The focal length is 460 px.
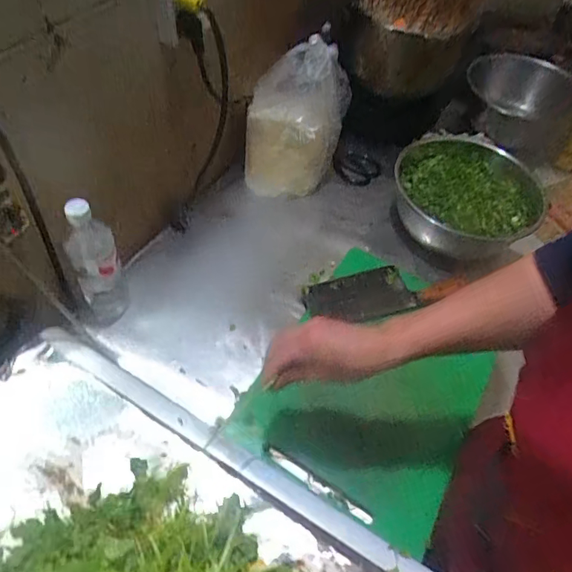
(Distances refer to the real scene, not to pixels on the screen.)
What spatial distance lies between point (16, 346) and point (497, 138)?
3.712 ft

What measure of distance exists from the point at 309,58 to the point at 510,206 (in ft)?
1.581

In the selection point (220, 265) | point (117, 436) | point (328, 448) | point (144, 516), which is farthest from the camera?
point (220, 265)

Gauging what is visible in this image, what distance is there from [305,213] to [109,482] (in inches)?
26.52

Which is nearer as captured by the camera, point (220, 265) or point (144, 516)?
point (144, 516)

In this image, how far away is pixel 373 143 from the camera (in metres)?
1.075

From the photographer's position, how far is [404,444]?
71.4cm

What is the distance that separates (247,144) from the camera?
3.076 ft

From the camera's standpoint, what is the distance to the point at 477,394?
0.733 metres

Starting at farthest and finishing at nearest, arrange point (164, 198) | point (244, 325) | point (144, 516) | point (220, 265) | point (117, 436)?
point (164, 198) → point (220, 265) → point (244, 325) → point (117, 436) → point (144, 516)

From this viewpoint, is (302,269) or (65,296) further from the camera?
(302,269)

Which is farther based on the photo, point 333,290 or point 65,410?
point 333,290

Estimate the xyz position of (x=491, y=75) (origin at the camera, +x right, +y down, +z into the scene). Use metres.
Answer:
(0.517, -0.530, 1.170)

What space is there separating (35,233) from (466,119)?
3.305ft

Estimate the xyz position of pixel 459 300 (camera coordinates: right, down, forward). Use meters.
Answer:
(0.194, 0.016, 0.517)

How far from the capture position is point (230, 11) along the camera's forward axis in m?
0.653

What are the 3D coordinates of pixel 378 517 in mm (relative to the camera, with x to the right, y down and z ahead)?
(132, 330, 662)

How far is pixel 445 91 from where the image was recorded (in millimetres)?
1146

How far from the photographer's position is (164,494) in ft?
1.445

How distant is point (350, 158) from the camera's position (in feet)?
3.424

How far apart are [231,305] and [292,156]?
0.334 meters

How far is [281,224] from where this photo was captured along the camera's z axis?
1.016 m

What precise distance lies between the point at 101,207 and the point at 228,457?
59.7 cm
